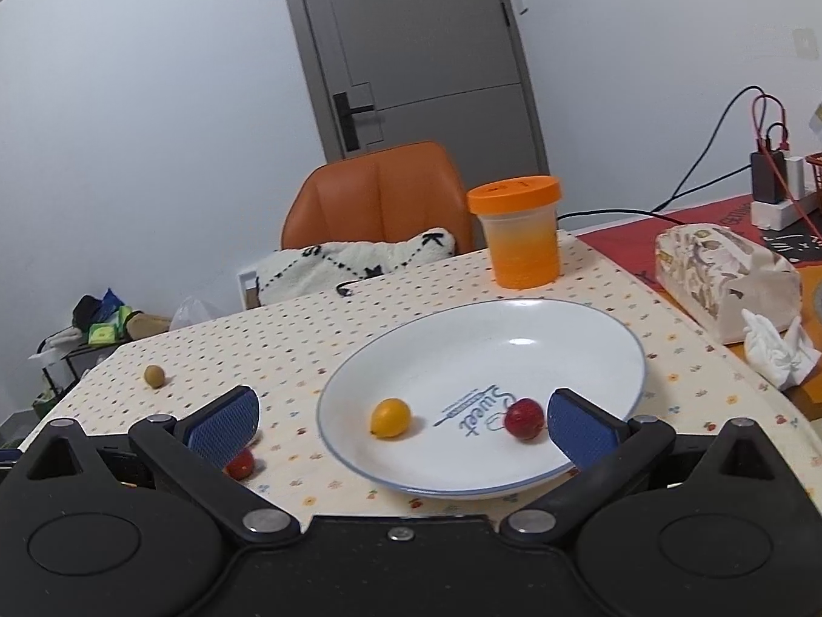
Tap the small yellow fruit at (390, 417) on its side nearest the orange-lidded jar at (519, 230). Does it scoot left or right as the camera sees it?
Left
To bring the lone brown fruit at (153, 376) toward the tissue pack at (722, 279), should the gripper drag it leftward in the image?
No
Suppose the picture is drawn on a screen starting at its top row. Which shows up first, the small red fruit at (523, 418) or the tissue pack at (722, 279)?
The tissue pack
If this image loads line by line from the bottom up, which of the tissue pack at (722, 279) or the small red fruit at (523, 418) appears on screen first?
The small red fruit
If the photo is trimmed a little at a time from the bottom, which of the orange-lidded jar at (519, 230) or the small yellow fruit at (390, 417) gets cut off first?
The small yellow fruit
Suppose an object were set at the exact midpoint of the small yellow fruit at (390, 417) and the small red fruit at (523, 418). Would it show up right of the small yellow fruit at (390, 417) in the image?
Yes
